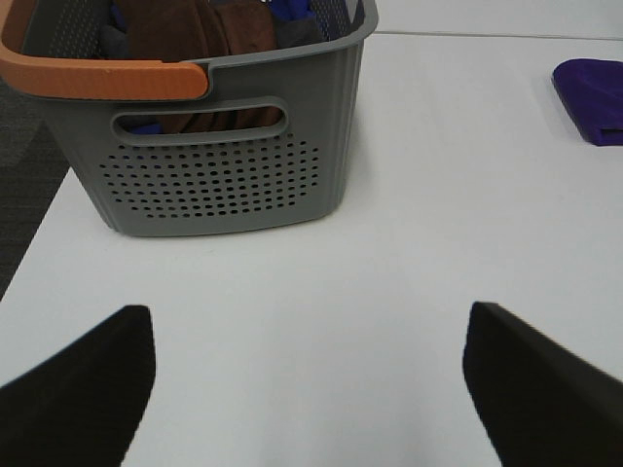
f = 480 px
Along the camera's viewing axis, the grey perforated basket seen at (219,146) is 0.352 m out.
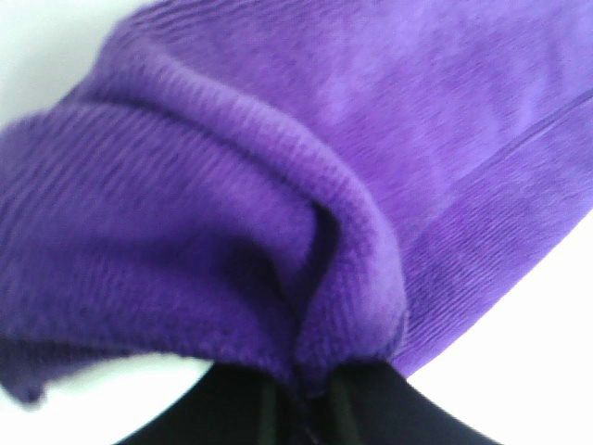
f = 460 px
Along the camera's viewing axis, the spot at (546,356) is 0.204 m out.
